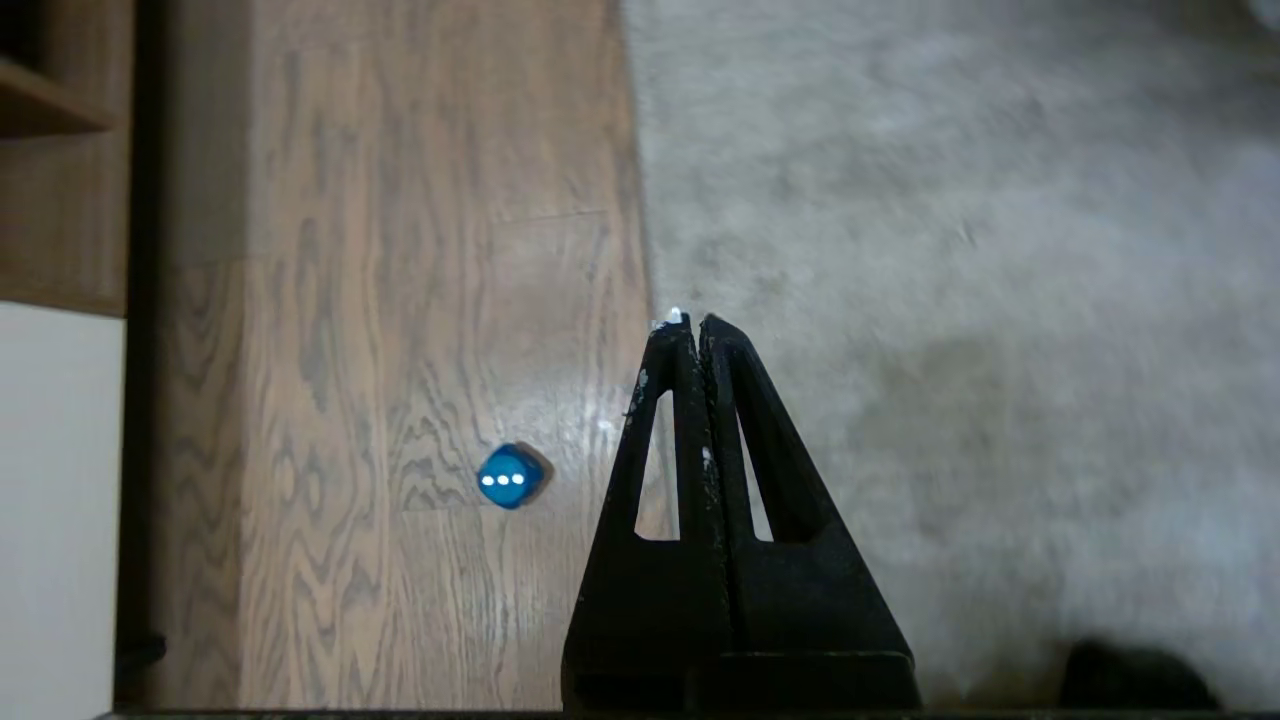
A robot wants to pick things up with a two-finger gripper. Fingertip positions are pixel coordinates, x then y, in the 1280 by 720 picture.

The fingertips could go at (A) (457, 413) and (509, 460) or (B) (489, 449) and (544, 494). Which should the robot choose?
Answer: B

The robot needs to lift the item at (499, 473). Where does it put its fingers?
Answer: [[474, 470], [554, 481]]

